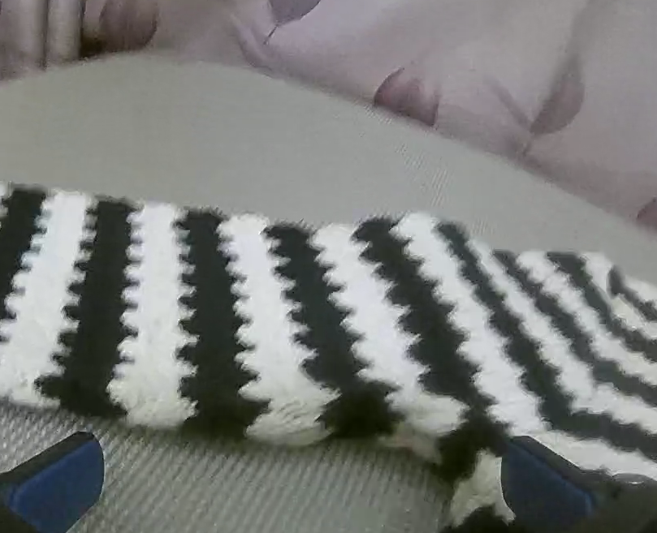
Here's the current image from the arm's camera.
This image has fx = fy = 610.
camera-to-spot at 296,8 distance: 522 millimeters
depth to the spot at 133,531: 141 millimeters
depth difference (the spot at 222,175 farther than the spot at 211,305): 112 millimeters
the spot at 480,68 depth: 486 millimeters
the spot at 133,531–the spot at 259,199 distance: 203 millimeters
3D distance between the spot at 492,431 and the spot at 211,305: 109 millimeters
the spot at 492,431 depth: 174 millimeters
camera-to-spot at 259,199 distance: 315 millimeters
